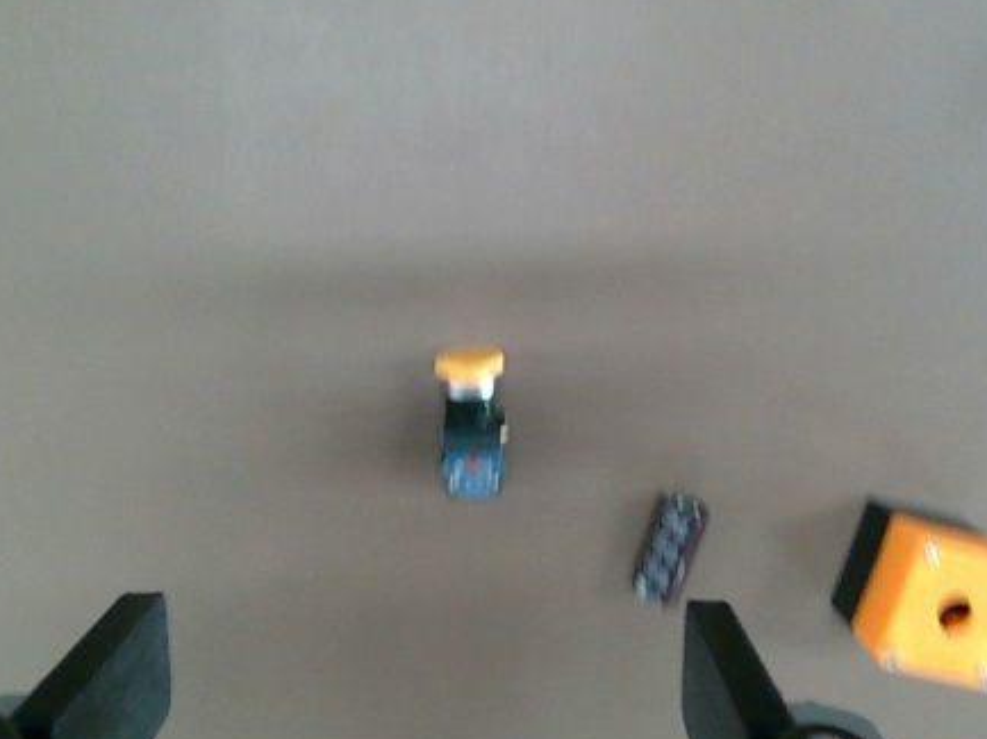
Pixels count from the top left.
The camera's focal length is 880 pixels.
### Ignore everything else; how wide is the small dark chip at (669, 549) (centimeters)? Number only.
3.2

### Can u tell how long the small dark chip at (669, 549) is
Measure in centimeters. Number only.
6.9

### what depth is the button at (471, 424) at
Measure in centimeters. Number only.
49.7

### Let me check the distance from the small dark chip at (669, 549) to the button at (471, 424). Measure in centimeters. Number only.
14.1

